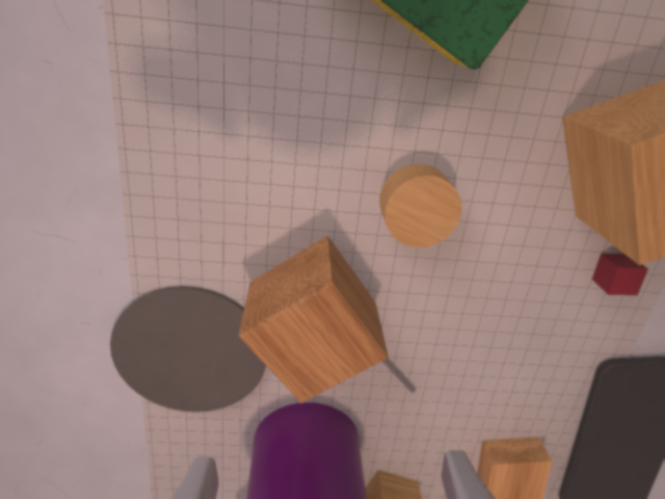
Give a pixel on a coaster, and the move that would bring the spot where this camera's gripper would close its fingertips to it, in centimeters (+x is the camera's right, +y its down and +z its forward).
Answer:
(185, 349), offset (-8.9, 0.4, 16.6)

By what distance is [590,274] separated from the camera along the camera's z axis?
0.284 meters

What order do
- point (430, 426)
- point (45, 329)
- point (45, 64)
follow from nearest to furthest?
point (45, 64) < point (45, 329) < point (430, 426)

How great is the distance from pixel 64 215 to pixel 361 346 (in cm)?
17.1

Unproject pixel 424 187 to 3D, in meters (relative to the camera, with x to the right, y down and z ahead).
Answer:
(0.045, -0.030, 0.232)

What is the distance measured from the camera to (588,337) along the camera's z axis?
30.5 centimetres

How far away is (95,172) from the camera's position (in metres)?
0.242

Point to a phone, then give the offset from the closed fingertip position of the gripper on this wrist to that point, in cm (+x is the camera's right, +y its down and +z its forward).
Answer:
(619, 432), offset (20.4, 7.3, 21.1)

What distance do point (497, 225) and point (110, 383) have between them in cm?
25.8

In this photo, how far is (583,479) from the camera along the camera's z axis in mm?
356

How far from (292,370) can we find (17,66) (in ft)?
0.633

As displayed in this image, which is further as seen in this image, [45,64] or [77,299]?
[77,299]

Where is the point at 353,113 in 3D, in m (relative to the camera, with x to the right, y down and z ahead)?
(0.011, -0.067, 0.235)

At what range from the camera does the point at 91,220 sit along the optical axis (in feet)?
0.832

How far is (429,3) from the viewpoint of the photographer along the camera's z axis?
7.35 inches

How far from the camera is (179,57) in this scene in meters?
0.219

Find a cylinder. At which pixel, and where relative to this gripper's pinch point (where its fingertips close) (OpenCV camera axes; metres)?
[420, 206], offset (0.045, -0.079, 0.113)

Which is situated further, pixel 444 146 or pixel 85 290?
pixel 85 290

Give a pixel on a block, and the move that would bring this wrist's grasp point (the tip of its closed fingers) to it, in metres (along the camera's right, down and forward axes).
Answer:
(514,468), offset (0.127, 0.094, 0.203)

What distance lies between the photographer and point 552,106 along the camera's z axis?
0.238 m

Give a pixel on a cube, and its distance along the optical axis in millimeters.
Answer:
(313, 321), 225 millimeters

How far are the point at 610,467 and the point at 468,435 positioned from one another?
4.44 inches
